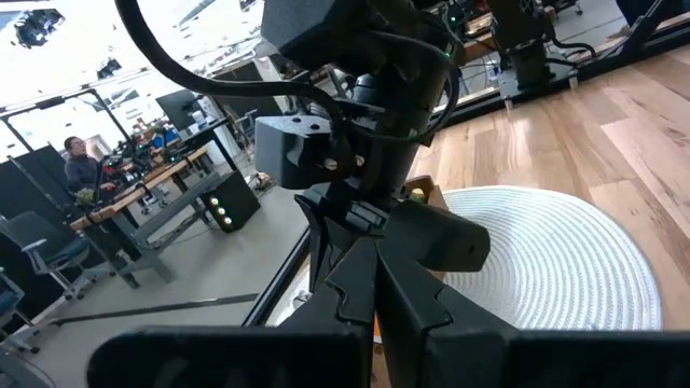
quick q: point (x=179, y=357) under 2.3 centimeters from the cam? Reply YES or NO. NO
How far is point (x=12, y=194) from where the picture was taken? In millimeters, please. 3284
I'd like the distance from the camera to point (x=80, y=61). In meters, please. 4.104
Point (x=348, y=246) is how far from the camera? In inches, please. 9.5
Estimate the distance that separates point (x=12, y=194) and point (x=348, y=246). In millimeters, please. 4408
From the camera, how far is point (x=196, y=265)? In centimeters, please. 301.4
